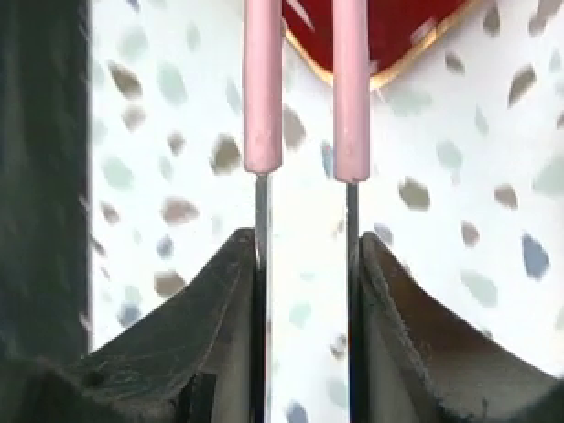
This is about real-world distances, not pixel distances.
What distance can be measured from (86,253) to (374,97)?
181mm

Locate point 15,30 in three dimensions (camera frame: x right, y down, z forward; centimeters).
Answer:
(-14.6, -10.0, 39.5)

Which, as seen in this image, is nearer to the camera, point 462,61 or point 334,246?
point 462,61

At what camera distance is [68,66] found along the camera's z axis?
388 millimetres

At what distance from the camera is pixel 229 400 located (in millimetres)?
91

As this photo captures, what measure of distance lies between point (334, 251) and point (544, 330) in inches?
4.10

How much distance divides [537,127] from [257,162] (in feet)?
0.761

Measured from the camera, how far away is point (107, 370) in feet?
0.257

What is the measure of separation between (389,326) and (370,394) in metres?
0.026

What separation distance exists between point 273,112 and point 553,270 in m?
0.244

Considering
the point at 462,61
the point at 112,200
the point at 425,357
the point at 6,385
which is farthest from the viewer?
the point at 112,200

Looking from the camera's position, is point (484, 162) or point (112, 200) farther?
point (112, 200)

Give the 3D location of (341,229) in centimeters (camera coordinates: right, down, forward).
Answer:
(2.9, 0.9, 35.2)

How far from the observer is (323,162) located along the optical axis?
35.0 cm

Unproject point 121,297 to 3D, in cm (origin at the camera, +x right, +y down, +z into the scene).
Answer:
(-8.7, 4.6, 40.2)

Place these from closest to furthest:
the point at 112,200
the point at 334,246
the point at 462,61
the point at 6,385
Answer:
1. the point at 6,385
2. the point at 462,61
3. the point at 334,246
4. the point at 112,200

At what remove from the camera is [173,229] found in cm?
38.5

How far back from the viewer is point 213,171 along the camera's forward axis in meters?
0.371

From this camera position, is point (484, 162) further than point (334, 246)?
No

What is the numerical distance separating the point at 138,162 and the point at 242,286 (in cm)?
28.7

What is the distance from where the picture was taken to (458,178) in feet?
1.079

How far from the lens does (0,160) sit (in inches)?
16.16

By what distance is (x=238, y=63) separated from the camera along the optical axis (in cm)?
35.8
